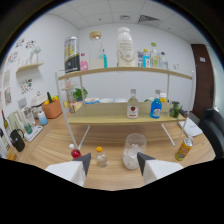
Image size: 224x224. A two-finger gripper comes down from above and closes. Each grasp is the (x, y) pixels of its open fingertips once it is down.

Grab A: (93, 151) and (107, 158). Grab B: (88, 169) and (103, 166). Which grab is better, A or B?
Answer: A

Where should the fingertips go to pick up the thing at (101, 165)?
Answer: [[92, 157], [109, 153]]

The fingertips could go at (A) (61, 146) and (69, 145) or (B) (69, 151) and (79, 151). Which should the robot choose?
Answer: B

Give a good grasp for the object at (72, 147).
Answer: [[69, 151], [79, 150]]

